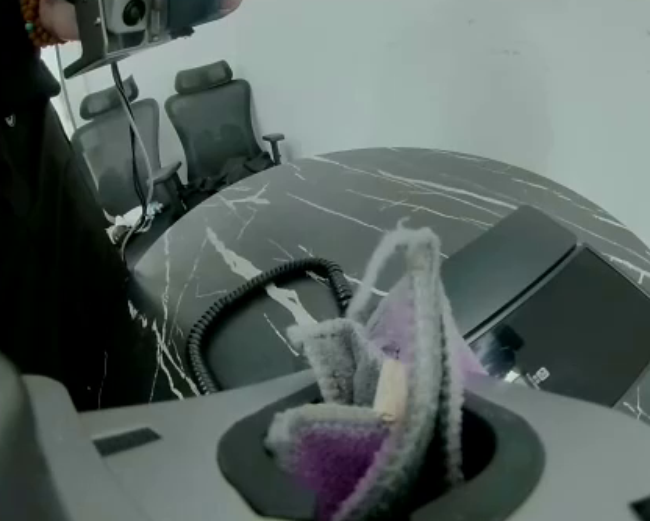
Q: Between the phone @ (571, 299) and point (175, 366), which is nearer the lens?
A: The phone @ (571, 299).
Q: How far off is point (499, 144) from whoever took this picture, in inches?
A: About 21.0 in.
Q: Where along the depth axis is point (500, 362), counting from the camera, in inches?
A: About 3.5 in.
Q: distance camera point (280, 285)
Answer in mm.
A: About 252 mm.
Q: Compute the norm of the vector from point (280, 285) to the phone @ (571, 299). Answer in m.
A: About 0.243 m.
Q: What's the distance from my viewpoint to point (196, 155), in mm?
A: About 1356 mm.
